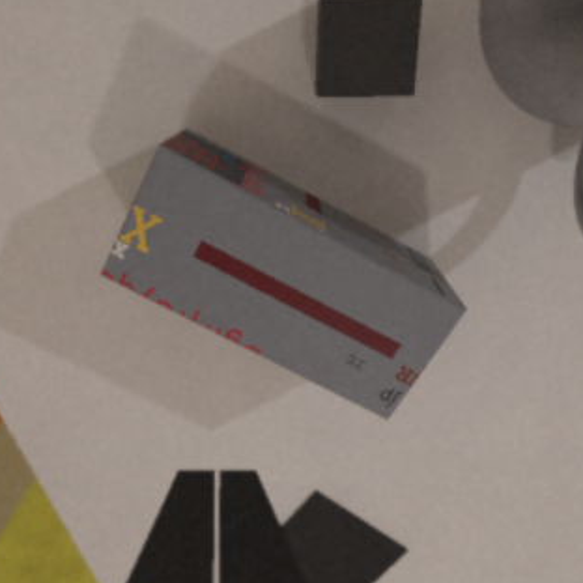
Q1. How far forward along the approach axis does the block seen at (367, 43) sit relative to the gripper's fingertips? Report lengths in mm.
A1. approx. 132 millimeters

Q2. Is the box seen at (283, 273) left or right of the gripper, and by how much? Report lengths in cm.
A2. right 2.1 centimeters

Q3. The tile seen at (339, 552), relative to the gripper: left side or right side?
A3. right

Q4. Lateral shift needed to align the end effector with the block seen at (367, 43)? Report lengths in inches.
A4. right 1.9 inches

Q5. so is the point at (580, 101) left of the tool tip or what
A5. no

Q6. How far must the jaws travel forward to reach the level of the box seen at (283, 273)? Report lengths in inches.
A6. approx. 4.1 inches

